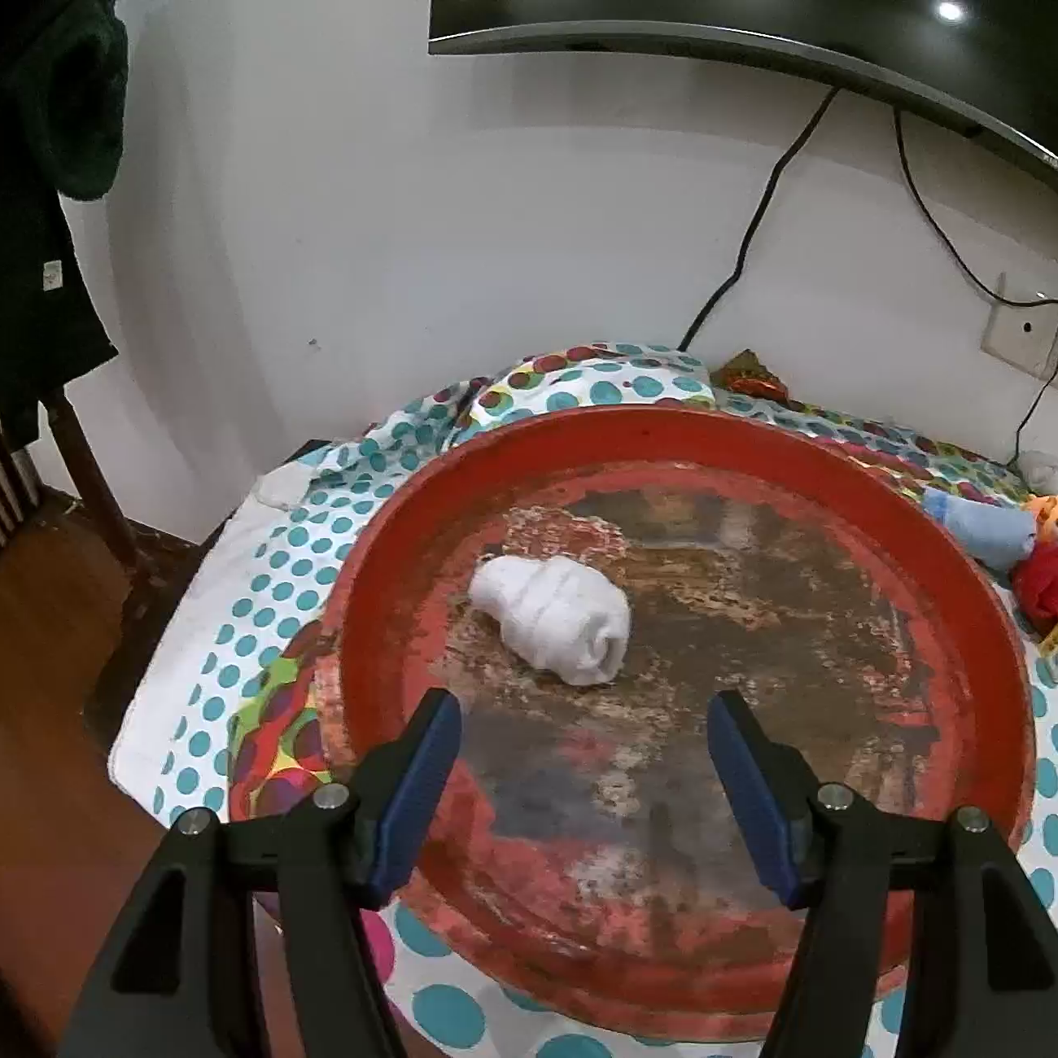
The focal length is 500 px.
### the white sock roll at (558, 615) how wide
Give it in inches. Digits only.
1.8

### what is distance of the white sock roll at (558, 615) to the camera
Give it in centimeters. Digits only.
18.8

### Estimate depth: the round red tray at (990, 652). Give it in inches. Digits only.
7.6

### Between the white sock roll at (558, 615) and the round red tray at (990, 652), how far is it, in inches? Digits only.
8.8

